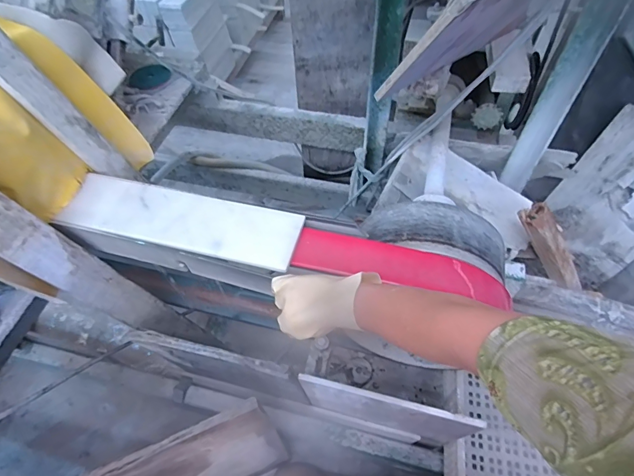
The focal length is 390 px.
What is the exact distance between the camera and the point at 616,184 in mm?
1167

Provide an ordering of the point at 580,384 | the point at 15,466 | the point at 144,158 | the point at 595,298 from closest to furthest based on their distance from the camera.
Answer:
1. the point at 580,384
2. the point at 144,158
3. the point at 595,298
4. the point at 15,466

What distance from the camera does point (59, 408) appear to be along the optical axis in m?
1.213

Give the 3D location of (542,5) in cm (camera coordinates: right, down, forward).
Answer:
(36.9, -38.0, 63.8)

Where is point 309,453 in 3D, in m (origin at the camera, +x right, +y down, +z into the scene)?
(-0.022, 0.596, 1.077)

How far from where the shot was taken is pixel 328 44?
48.55 inches

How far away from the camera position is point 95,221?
614mm

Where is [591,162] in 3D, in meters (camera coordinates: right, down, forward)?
(0.850, -0.233, 1.206)

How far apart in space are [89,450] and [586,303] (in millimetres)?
1445

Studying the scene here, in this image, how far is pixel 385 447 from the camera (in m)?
0.935

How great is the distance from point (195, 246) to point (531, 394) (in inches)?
18.45

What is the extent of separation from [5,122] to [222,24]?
1.566 meters

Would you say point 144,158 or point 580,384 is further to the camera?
point 144,158

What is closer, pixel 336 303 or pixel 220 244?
pixel 336 303

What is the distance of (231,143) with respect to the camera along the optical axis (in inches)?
73.64

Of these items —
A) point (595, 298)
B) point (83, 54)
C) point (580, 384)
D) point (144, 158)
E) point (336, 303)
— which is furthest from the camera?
point (595, 298)

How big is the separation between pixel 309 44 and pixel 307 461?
4.052 feet

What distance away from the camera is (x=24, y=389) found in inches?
49.91

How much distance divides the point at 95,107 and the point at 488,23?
71.3cm

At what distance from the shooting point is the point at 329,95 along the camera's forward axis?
1.383 meters

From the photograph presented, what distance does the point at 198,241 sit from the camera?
1.922 feet

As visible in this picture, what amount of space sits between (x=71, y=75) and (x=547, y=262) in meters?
1.058
